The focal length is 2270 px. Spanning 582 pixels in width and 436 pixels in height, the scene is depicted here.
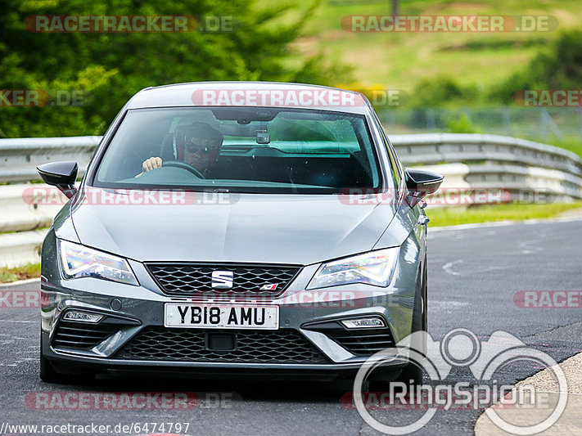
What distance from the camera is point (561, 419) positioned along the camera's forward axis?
1014 cm

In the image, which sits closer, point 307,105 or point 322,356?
point 322,356

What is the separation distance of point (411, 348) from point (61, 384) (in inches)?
67.8

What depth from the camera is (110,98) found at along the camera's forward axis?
60044 mm

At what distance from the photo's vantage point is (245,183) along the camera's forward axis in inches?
477

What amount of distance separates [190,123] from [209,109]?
8.4 inches

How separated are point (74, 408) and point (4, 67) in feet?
135

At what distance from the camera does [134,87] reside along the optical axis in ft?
200

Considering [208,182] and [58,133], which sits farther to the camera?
[58,133]

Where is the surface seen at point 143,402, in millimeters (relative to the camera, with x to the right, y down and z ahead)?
(-673, 842, 10369)

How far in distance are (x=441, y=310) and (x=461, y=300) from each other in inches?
48.2

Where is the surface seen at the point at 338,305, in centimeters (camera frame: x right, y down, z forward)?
(22, 40, 1034)

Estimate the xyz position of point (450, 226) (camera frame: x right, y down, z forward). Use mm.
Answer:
(2306, 118, 32775)

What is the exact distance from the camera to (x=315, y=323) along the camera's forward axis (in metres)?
10.3

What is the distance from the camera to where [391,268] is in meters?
10.6

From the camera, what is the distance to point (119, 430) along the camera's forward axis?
30.3 feet

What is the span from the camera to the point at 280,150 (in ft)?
42.5

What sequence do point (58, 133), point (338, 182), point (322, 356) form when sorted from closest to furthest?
1. point (322, 356)
2. point (338, 182)
3. point (58, 133)

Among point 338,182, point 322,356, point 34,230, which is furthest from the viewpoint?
point 34,230

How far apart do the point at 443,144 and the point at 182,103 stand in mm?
22906

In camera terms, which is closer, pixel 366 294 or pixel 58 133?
pixel 366 294

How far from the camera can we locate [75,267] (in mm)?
10620

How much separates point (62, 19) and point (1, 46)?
5455mm
